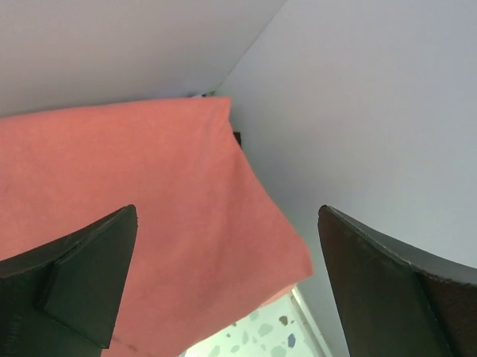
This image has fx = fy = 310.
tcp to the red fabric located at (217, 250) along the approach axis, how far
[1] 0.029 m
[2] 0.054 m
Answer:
2
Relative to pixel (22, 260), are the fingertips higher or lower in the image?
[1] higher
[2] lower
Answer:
1
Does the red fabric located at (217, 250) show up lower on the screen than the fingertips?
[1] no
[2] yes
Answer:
2
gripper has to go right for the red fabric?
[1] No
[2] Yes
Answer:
1
